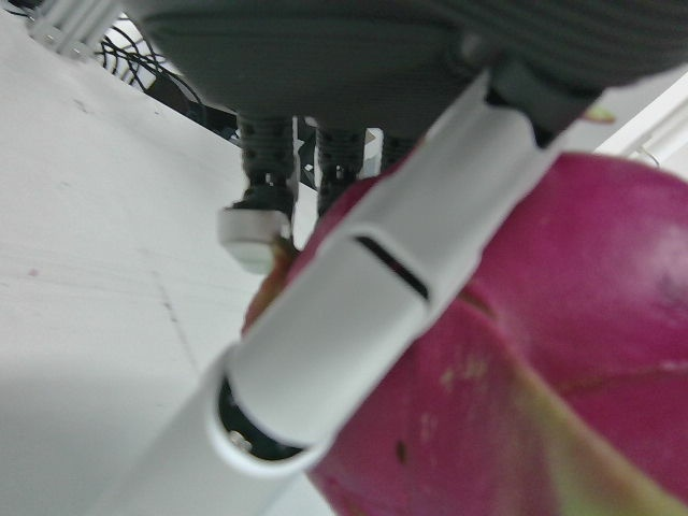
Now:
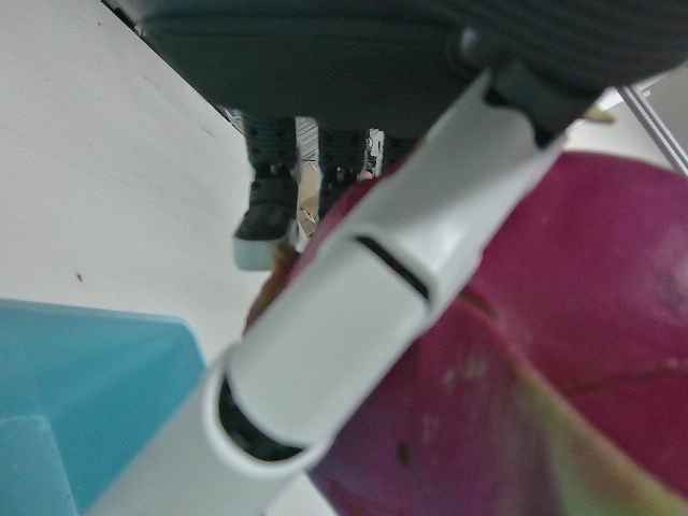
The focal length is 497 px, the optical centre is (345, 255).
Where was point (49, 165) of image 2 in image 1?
hidden
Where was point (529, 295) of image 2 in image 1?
moved
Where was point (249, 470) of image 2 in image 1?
moved
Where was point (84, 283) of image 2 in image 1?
hidden
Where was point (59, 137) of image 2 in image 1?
hidden
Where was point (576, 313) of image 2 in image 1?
moved
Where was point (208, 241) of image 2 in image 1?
hidden
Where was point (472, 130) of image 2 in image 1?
moved
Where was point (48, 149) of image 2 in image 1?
hidden
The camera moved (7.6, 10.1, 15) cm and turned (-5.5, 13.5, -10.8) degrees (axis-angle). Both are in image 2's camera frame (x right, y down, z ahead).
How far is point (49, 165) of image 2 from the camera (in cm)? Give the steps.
Match in image 1: hidden, so can't triangulate
Depth by eye ≈ 42.6 cm
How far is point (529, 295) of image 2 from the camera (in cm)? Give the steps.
Match in image 1: it moved, so can't triangulate
Depth by eye ≈ 8.5 cm
